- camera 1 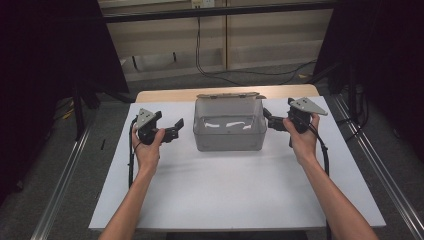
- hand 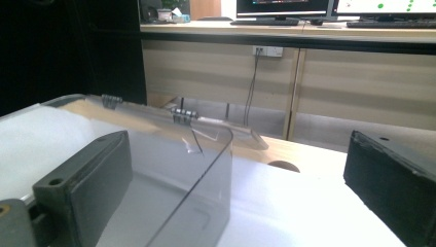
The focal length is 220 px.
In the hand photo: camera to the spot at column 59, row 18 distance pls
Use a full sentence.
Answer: From the lens, the spot at column 59, row 18 is about 120 cm away.
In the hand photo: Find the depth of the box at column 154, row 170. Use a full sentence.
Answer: Measured from the camera, the box at column 154, row 170 is 29 cm away.
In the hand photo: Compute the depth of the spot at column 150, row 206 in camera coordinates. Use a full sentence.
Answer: The depth of the spot at column 150, row 206 is 25 cm.
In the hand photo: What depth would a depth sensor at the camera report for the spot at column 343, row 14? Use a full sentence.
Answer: The z-distance from the camera to the spot at column 343, row 14 is 134 cm.
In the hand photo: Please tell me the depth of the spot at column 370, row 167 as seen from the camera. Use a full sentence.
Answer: In camera coordinates, the spot at column 370, row 167 has a depth of 8 cm.
